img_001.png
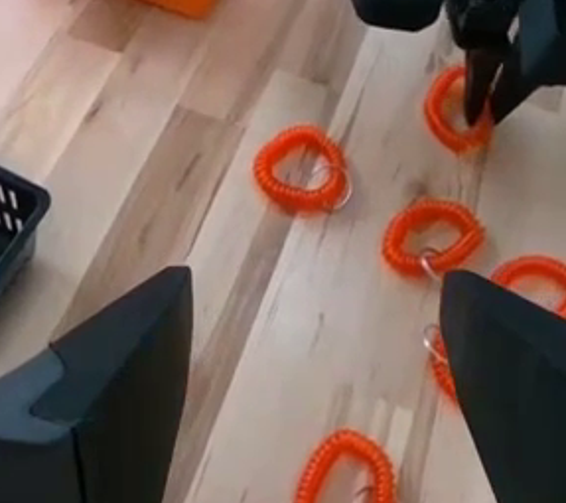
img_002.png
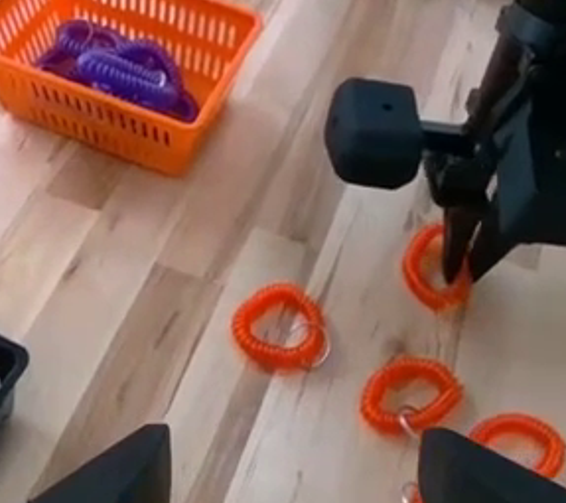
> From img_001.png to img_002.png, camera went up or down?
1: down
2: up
2
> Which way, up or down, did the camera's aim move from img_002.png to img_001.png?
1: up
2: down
2
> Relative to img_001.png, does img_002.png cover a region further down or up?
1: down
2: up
2
